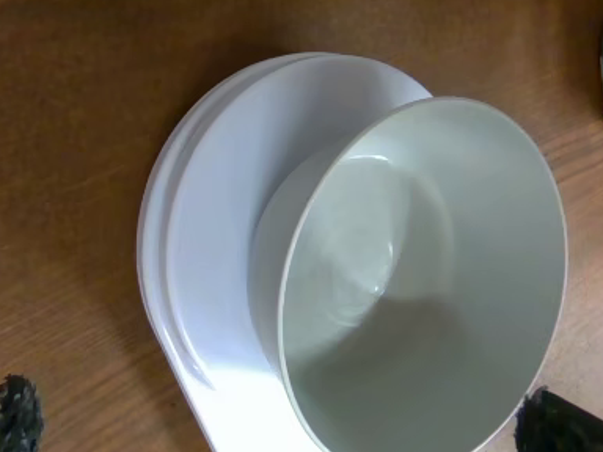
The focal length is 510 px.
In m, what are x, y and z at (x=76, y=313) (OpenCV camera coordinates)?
(-0.083, 0.032, 0.185)

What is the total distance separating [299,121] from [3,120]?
0.100m

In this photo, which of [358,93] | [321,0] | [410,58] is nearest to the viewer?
[358,93]

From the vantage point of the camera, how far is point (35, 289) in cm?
17.8

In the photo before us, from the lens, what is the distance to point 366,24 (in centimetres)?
23.6

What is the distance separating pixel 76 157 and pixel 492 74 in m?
0.217

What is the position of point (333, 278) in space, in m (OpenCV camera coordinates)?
(0.012, 0.020, 0.191)

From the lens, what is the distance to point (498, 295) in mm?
202

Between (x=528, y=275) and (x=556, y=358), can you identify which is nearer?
(x=528, y=275)

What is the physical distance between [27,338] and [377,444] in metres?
0.128

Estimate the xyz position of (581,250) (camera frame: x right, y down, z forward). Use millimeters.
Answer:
(185, 16, 340)

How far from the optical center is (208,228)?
0.169 m

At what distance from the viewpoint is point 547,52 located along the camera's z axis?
301 mm

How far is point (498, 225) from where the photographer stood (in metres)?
0.199

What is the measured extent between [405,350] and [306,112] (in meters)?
0.103

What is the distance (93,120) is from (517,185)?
0.155 m

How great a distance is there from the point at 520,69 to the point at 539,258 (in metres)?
0.145

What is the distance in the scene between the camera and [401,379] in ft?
0.655

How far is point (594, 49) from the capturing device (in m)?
0.324

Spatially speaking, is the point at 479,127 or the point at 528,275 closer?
the point at 479,127

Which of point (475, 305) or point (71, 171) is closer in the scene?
point (71, 171)

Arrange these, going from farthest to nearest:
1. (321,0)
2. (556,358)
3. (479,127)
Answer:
(556,358), (321,0), (479,127)

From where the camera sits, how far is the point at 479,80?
0.276m
